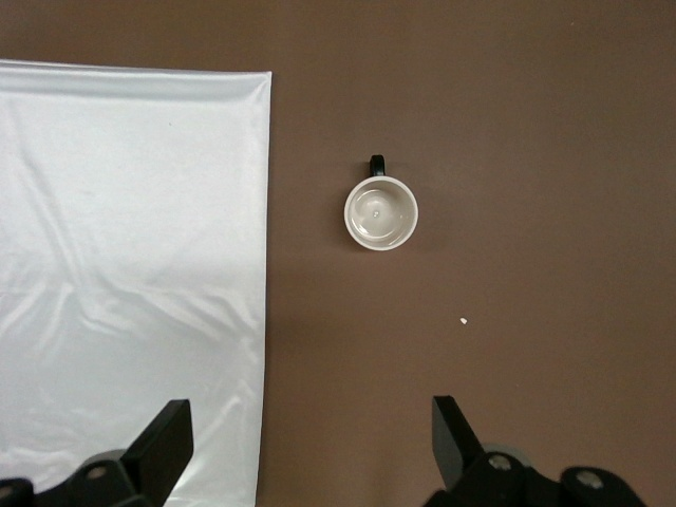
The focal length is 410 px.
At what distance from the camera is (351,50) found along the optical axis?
0.58 metres

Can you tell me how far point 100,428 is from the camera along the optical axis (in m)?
0.64

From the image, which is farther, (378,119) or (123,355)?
(123,355)

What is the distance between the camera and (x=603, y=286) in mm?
610

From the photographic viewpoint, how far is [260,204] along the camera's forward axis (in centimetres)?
60.7

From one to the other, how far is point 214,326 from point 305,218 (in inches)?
8.55

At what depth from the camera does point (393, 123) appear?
0.59 meters

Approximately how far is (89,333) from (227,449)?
0.925ft

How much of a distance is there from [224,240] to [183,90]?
0.23 m

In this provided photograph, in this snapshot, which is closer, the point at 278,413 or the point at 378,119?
the point at 378,119

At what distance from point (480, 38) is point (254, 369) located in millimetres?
590

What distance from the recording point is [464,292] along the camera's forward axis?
615 mm

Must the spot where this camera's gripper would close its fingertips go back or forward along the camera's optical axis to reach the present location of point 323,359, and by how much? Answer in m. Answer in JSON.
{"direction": "forward", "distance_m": 0.464}

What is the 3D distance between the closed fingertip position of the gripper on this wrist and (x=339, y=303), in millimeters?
456

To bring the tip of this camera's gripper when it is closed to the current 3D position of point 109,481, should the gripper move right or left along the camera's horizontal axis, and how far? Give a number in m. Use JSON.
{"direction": "left", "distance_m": 0.046}

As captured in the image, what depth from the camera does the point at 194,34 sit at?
58.5 centimetres

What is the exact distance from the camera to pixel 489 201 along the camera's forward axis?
60.1 centimetres

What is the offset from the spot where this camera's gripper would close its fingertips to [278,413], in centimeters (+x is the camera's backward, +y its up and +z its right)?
(-47.3, -18.8, -8.7)

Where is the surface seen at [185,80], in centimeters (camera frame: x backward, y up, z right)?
(-59.0, 25.3, -22.5)

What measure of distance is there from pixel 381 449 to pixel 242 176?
0.47 metres

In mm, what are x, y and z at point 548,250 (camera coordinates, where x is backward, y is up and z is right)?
(-606, 6, 310)

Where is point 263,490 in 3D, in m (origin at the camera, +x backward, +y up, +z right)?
(-0.649, -0.377, -0.123)

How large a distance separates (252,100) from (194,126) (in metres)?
0.09

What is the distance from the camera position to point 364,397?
2.075 ft
